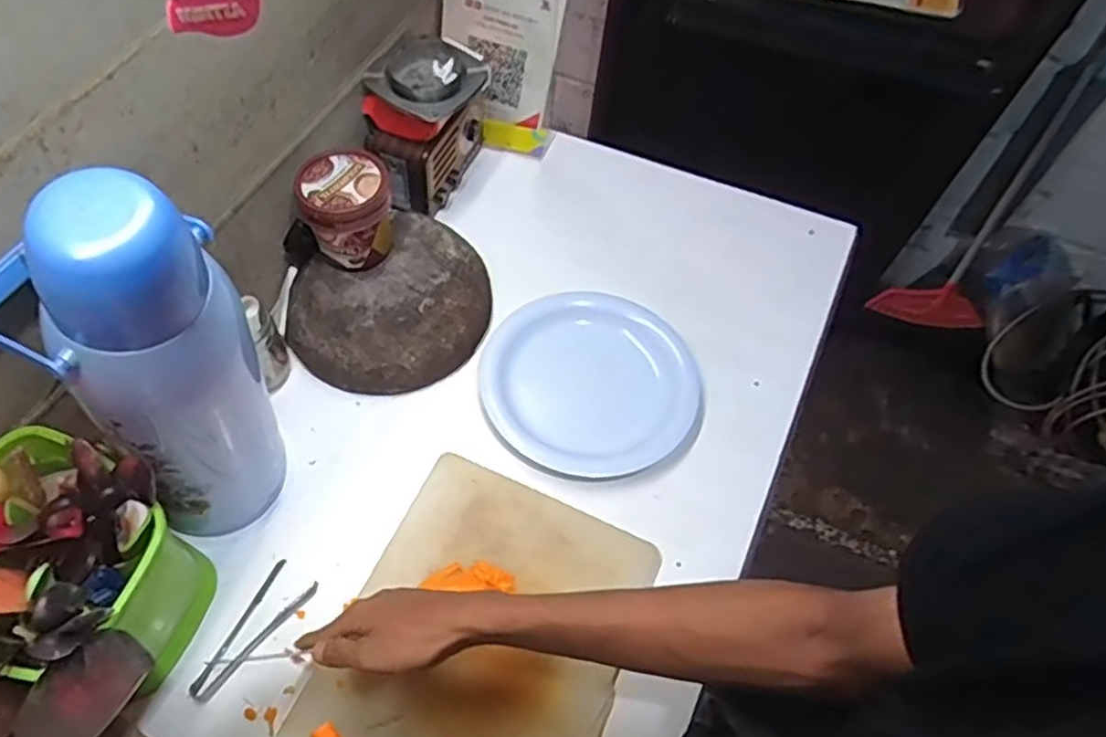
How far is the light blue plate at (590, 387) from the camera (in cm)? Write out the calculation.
Endpoints: (477, 387), (703, 387)
Actual size ≈ 23.7 cm
Size in pixels = 703 - 477 = 226 px
Focal length ≈ 710 px
Depth = focal length × actual size / size in pixels = 710 × 23.7 / 226 = 74.5 cm
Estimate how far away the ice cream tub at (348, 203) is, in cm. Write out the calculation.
Endpoints: (344, 151), (344, 269)
Actual size ≈ 12.3 cm
Size in pixels = 269 - 151 = 118 px
Depth = focal length × actual size / size in pixels = 710 × 12.3 / 118 = 74.0 cm
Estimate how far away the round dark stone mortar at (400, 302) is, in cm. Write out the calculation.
Endpoints: (287, 305), (492, 305)
Actual size ≈ 22.6 cm
Size in pixels = 492 - 287 = 205 px
Depth = focal length × actual size / size in pixels = 710 × 22.6 / 205 = 78.3 cm
